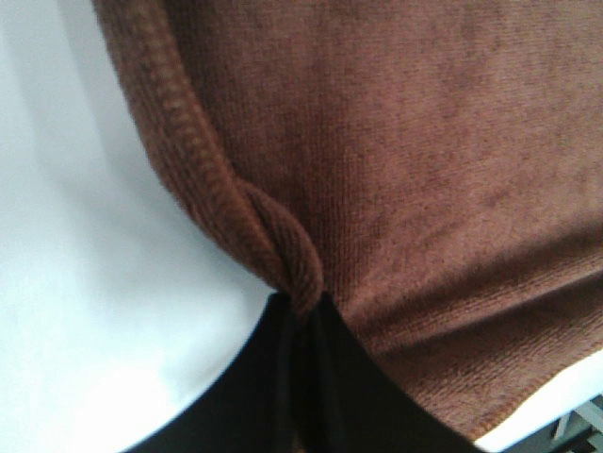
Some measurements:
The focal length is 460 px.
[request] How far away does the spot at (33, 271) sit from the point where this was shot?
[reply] Around 10.0 centimetres
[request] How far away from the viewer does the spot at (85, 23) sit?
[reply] Around 8.8 centimetres
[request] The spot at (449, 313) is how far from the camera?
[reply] Around 16.8 centimetres
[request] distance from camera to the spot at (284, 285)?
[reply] Around 11.5 centimetres
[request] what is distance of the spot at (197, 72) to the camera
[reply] Around 10.6 centimetres
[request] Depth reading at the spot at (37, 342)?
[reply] Around 10.6 centimetres
